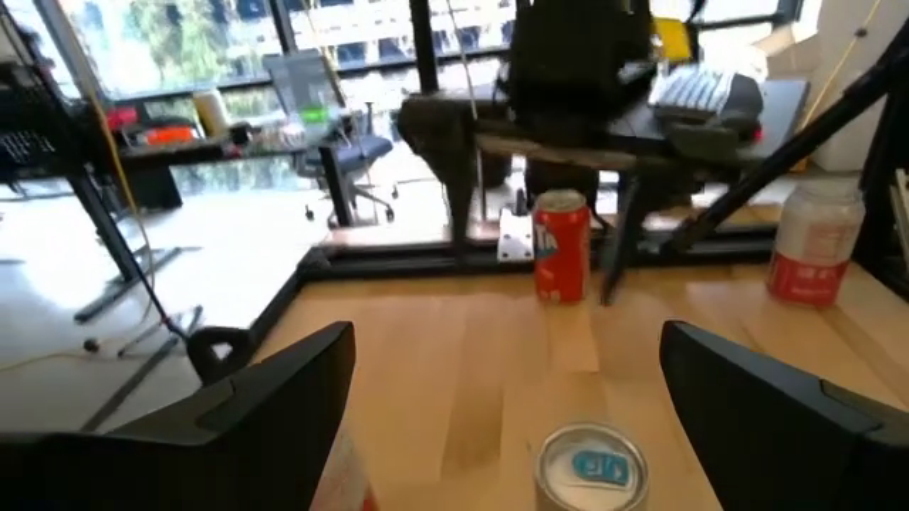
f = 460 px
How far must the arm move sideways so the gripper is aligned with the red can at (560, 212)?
Should be 3.8 inches to the right.
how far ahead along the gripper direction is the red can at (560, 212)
That'd be 15.0 inches.
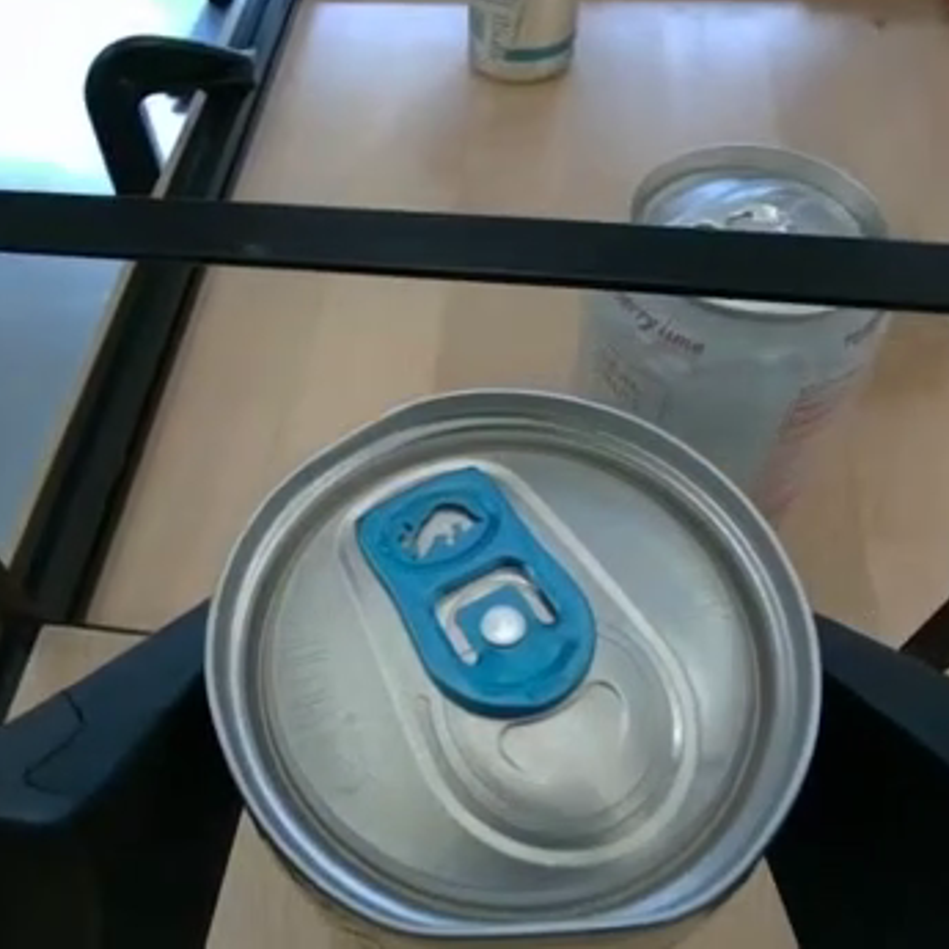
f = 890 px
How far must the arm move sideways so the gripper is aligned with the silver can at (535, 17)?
Should be 2.2 inches to the right.
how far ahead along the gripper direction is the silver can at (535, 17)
That'd be 13.9 inches.
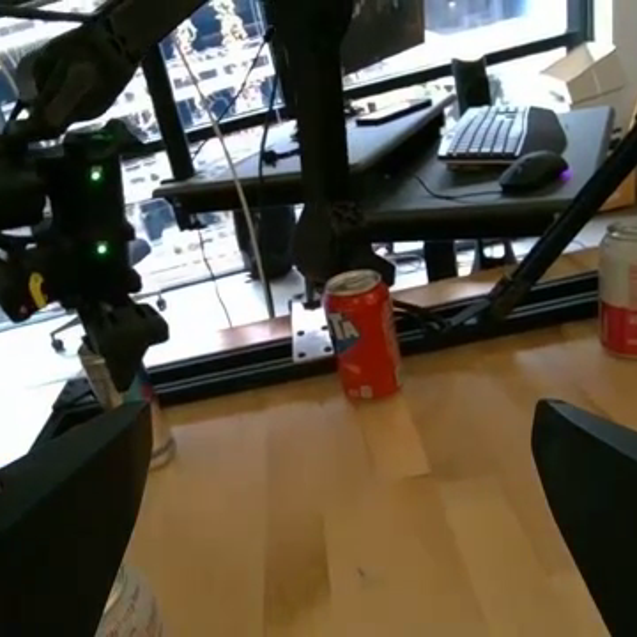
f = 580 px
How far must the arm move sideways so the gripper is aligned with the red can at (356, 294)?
Should be 2.2 inches to the right.
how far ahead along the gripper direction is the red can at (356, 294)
That'd be 16.0 inches.
